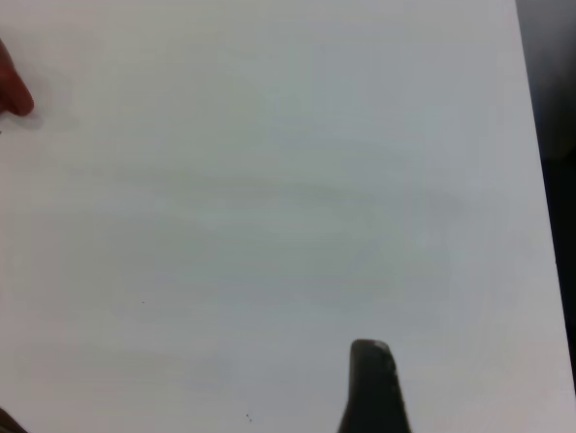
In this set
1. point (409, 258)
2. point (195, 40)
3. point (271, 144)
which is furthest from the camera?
point (195, 40)

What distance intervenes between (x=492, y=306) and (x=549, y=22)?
698mm

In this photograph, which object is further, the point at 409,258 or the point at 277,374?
the point at 409,258

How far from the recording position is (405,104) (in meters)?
0.611

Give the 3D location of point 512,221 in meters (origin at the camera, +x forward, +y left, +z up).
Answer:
(0.549, -0.205, -0.005)

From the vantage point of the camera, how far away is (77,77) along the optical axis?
1.967 feet

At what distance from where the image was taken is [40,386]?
44.9 cm

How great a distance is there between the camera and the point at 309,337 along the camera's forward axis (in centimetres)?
48.3

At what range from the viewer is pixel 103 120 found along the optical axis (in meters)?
0.575

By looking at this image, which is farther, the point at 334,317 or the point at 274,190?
the point at 274,190

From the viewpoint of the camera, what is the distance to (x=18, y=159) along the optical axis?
547 mm

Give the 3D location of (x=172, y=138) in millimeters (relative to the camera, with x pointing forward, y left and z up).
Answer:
(570, 112, 76)

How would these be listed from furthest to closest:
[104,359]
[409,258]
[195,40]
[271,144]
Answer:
[195,40], [271,144], [409,258], [104,359]

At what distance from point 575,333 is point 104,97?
528 mm

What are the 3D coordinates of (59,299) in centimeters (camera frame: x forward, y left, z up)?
(48.4, 18.8, -6.8)

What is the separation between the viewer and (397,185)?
0.561 m

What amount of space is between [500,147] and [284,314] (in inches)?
10.96

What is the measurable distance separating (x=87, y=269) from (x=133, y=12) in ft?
1.012

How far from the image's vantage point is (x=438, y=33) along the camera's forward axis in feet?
2.176

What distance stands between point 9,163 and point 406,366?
1.302 feet

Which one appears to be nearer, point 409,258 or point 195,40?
point 409,258

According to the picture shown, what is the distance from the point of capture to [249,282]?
19.80 inches

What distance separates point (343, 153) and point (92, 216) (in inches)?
9.53
